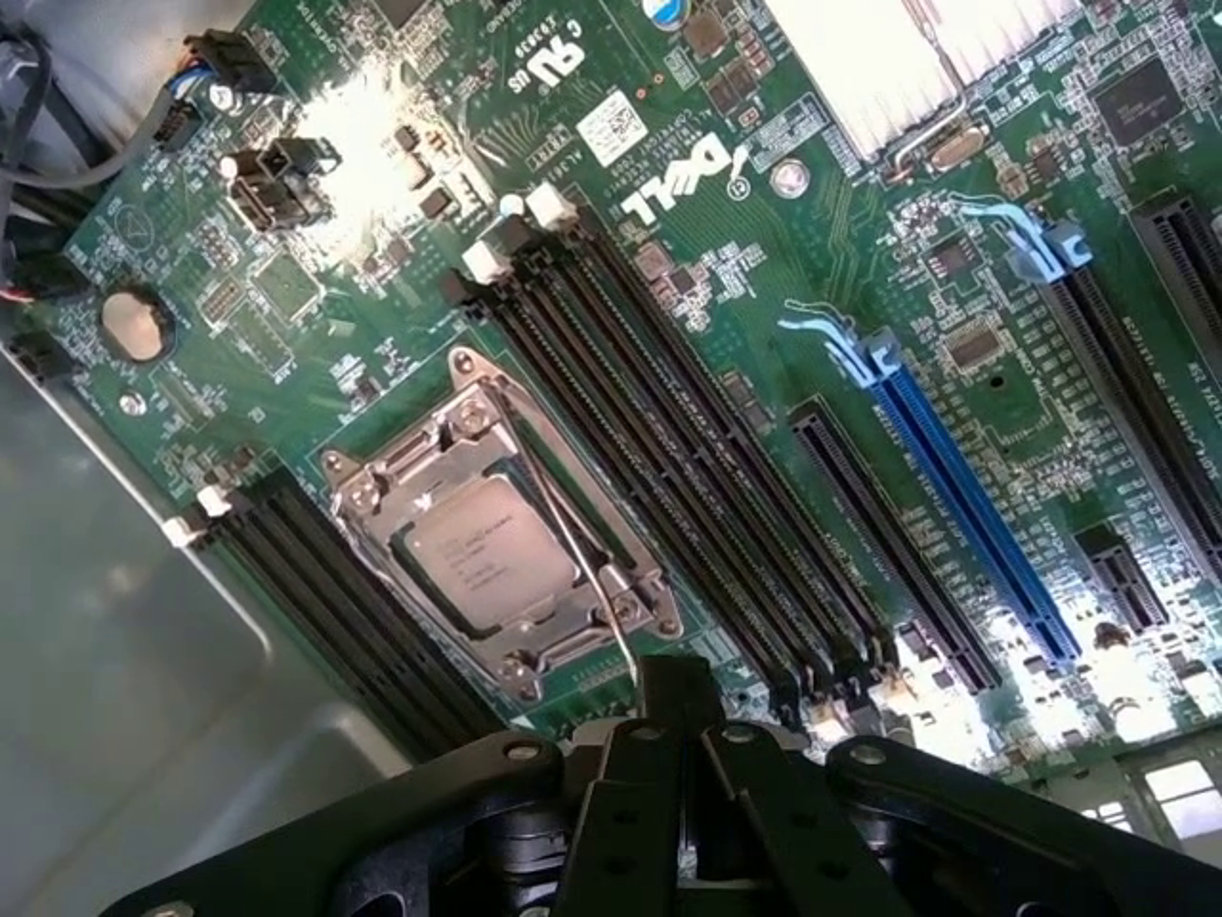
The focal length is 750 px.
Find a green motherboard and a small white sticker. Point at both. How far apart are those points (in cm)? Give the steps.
Green motherboard: at (1037, 258), depth ≈ 14.6 cm
Small white sticker: at (613, 128), depth ≈ 16.9 cm
Gap across the image ≈ 9.0 cm
Depth gap = 16.9 - 14.6 = 2.3 cm
Distance = √(gap across the image² + depth gap²) = √(9.0² + 2.3²) = 9.3 cm
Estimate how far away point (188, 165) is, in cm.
19.7
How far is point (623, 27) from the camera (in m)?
0.160
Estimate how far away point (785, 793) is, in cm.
9.0
